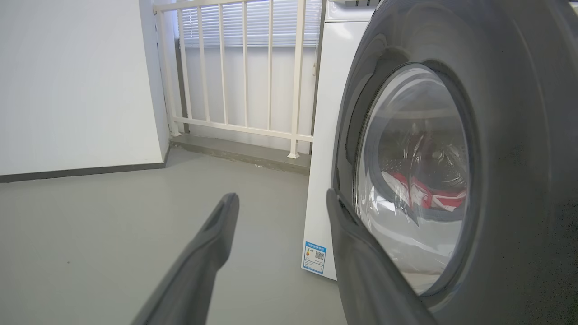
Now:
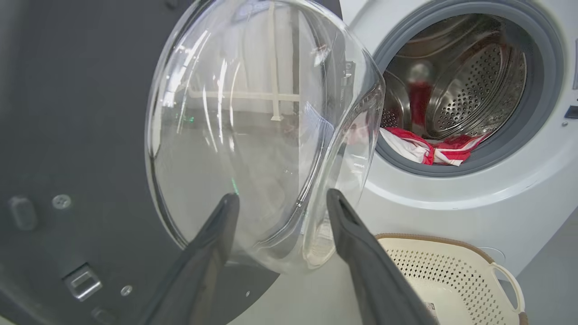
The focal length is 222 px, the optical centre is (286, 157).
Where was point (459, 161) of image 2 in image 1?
[453, 207]
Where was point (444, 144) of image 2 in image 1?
[442, 192]
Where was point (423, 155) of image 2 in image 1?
[422, 199]
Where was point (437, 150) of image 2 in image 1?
[434, 197]
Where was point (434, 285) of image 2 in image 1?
out of view
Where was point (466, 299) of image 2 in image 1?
out of view
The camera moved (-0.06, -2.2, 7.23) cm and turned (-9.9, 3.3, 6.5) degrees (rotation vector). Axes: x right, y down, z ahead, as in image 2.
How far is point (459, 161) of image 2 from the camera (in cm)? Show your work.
Match in image 1: (453, 207)
Lens distortion: small
Corrected for the turn = (453, 207) rotated by (9.9, -3.3, -6.5) degrees = (434, 149)
Disparity in x = 434 - 459 = -25 px
Pixels from centre = 434 - 286 = 148 px
Depth = (focal length * move right - pixels from centre * move ahead) / disparity = (222 * (-0.06) - 148 * 7.23) / (-25) = (-13.32 - 1070.04) / (-25) = -1083.36 / (-25) = 43.3 cm
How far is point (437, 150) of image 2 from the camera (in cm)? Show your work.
Match in image 1: (434, 197)
Lens distortion: small
Corrected for the turn = (434, 197) rotated by (9.9, -3.3, -6.5) degrees = (416, 142)
Disparity in x = 416 - 437 = -21 px
Pixels from centre = 416 - 286 = 130 px
Depth = (focal length * move right - pixels from centre * move ahead) / disparity = (222 * (-0.06) - 130 * 7.23) / (-21) = (-13.32 - 939.9) / (-21) = -953.22 / (-21) = 45.4 cm
